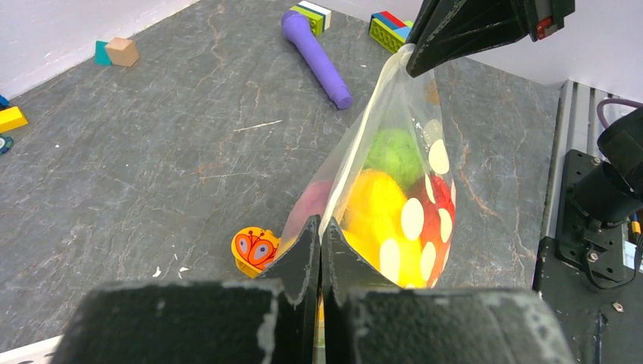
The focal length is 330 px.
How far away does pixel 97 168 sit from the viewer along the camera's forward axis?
0.395 m

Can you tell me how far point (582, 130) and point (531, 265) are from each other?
0.959 feet

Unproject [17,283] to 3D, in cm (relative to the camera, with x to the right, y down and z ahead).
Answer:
(-29.3, 9.6, 30.9)

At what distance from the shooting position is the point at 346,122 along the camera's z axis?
484 millimetres

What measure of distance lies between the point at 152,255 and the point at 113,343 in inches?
13.85

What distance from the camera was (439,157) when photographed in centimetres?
28.5

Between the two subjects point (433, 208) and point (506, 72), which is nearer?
point (433, 208)

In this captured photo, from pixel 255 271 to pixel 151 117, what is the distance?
11.37 inches

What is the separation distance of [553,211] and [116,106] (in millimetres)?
607

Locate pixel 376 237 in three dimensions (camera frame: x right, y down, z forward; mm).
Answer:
(33, 36, 215)

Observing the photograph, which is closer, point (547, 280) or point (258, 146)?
point (547, 280)

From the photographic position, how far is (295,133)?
0.460m

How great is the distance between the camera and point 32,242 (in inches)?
13.16

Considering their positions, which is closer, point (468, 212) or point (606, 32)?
point (468, 212)

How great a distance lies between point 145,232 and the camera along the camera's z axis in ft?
1.154

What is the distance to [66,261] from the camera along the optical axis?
0.325 m

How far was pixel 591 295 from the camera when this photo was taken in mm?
353
